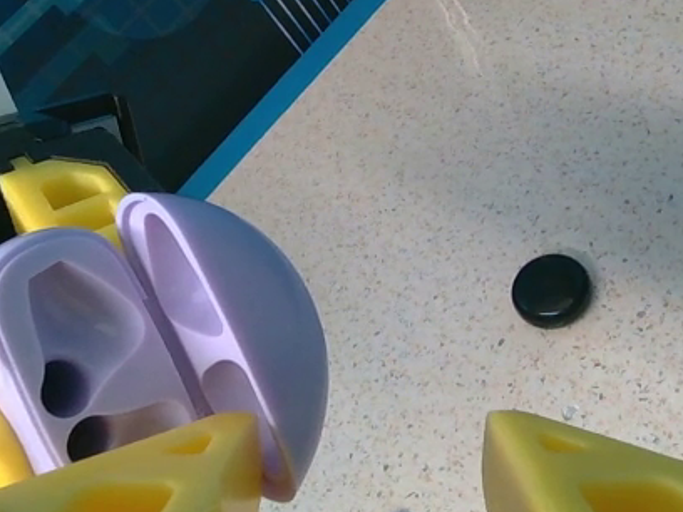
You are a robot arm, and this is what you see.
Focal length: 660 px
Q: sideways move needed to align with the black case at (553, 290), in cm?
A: right by 11.4 centimetres
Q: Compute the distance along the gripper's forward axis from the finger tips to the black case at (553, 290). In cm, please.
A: 26.4 centimetres
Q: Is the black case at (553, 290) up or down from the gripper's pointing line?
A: down
